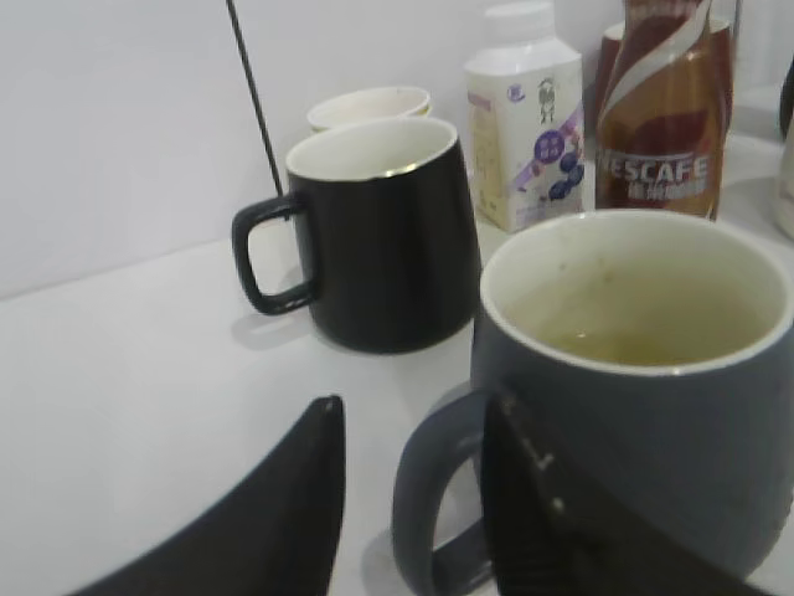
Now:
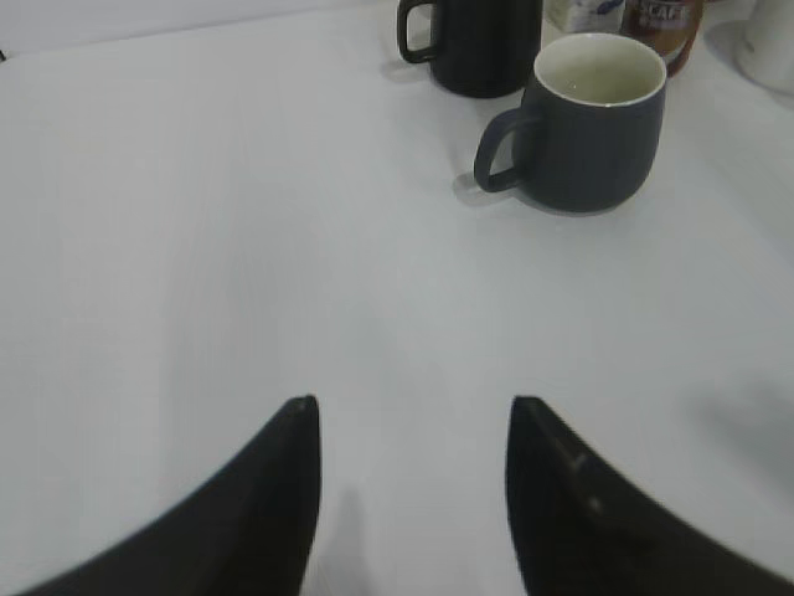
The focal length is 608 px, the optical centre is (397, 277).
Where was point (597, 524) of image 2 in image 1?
on the gripper
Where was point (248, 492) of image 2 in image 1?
on the gripper
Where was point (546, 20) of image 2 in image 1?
[479, 219]
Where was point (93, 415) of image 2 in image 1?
out of view
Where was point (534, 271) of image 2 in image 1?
out of view
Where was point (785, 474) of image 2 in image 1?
out of view
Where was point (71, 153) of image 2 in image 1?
out of view
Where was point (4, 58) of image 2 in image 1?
out of view
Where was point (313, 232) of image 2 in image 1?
out of view
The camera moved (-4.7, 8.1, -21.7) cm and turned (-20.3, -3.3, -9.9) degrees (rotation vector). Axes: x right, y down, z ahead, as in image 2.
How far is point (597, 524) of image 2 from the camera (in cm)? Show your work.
Same point in image 1: it moves with the camera, so can't triangulate
Estimated depth ≈ 7.5 cm
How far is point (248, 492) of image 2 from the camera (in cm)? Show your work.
Same point in image 1: it moves with the camera, so can't triangulate
Estimated depth ≈ 8.3 cm
